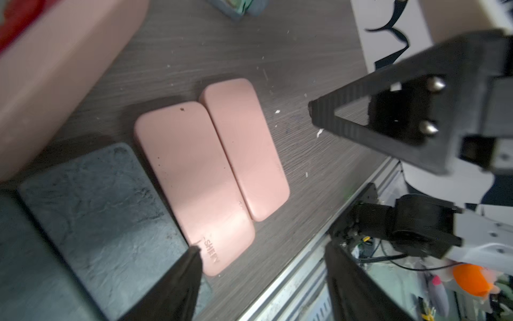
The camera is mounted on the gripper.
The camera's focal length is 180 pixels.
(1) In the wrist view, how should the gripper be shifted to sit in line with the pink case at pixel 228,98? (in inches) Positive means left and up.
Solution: (1.4, 2.0)
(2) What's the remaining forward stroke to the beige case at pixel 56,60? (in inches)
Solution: 1.5
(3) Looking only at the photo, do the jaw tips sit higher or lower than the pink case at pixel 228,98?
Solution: lower
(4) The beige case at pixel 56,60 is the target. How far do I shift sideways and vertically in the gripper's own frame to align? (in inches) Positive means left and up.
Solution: (4.1, 3.4)
